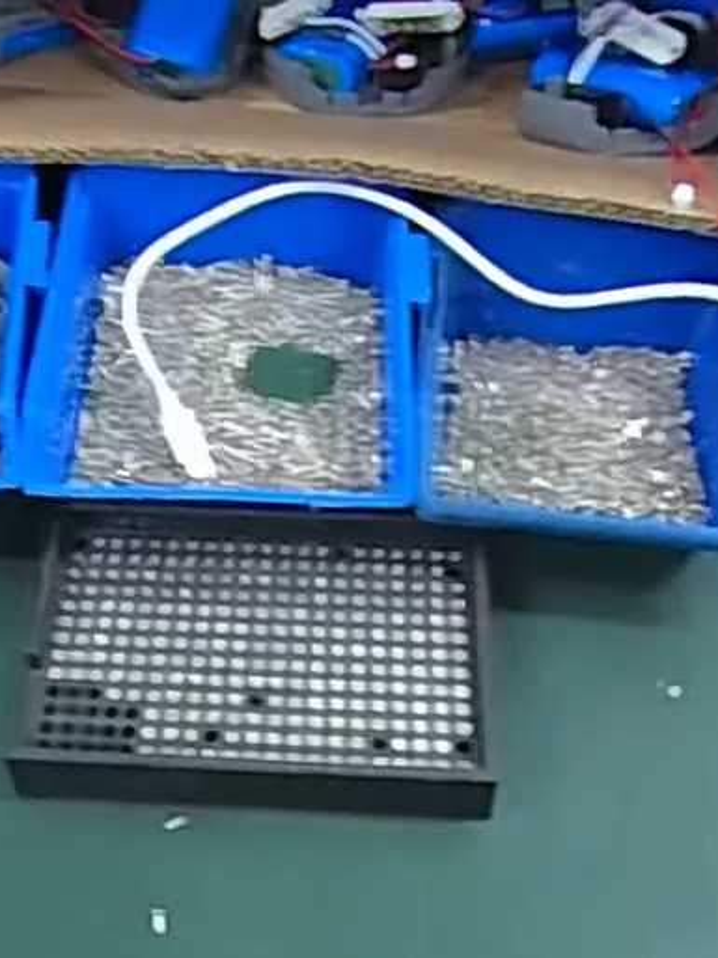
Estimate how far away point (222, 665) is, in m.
0.36
